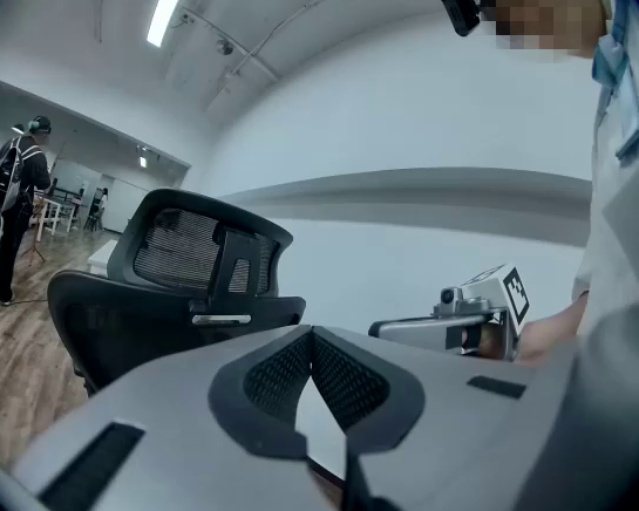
<question>the spot at (252,243) further from lens than the spot at (215,100)
Answer in JSON.</question>
<answer>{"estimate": false}</answer>
<question>If I'm looking through this camera, how far away is the spot at (391,242)? I need it in mm. Answer in JSON.</question>
<answer>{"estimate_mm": 695}</answer>
<question>Give me the range from the camera to the chair near (189,287). I need it in mm. Answer in JSON.</question>
<answer>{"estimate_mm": 231}</answer>
<question>Tell me the distance between the camera and the spot at (273,342). I need it in mm. Answer in JSON.</question>
<answer>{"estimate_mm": 86}</answer>
<question>Which is further into the scene, the spot at (312,189) or the spot at (408,201)? Answer in JSON.</question>
<answer>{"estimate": "spot at (312,189)"}</answer>
<question>the depth at the spot at (447,237)? I need it in mm. Answer in JSON.</question>
<answer>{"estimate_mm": 561}</answer>
